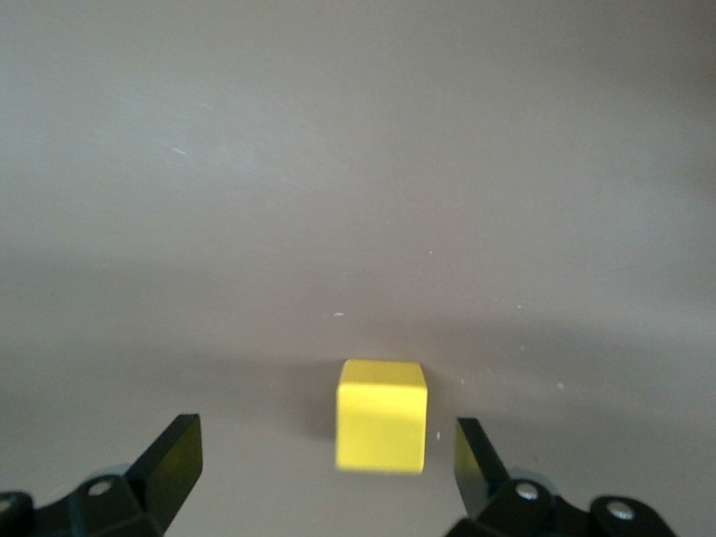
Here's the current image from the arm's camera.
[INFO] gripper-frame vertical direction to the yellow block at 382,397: down
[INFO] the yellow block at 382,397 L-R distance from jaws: 0.024m right
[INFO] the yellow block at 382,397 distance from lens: 0.244m
